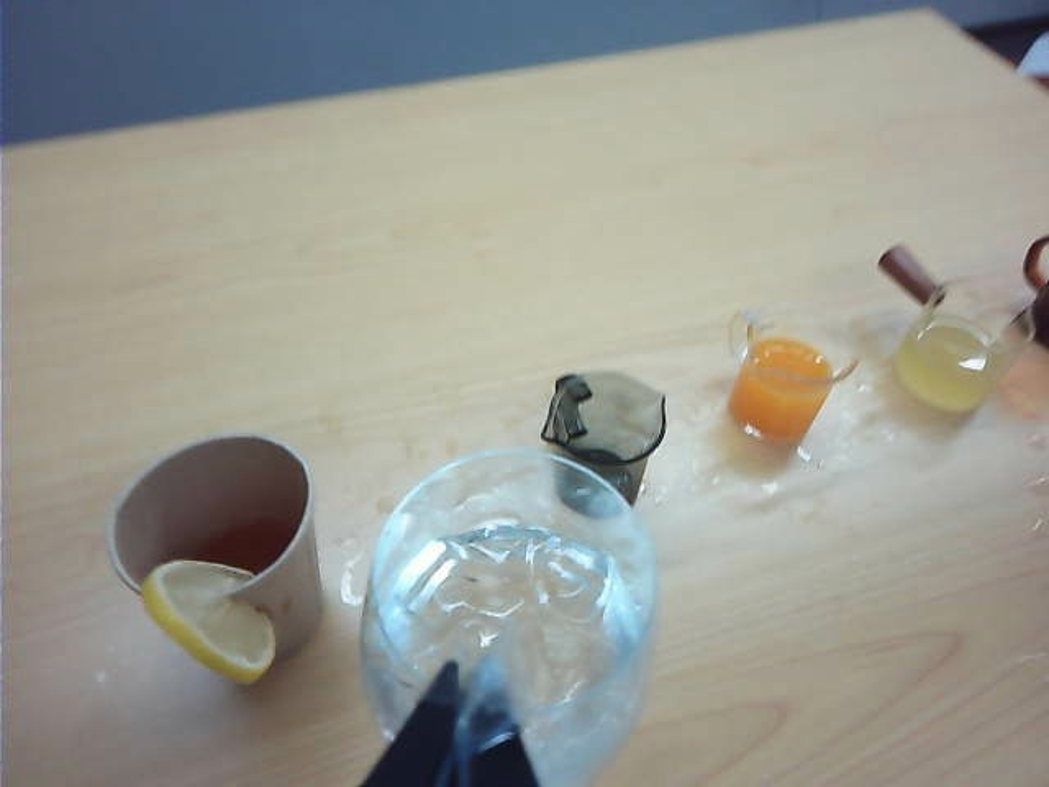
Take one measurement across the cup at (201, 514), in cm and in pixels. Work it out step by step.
Real size ~ 7.9 cm
Endpoints: (133, 483), (317, 567)
Apparent size = sqrt((317 - 133)**2 + (567 - 483)**2) = 202 px
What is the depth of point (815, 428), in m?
0.451
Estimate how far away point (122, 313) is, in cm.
48.0
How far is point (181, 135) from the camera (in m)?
0.604
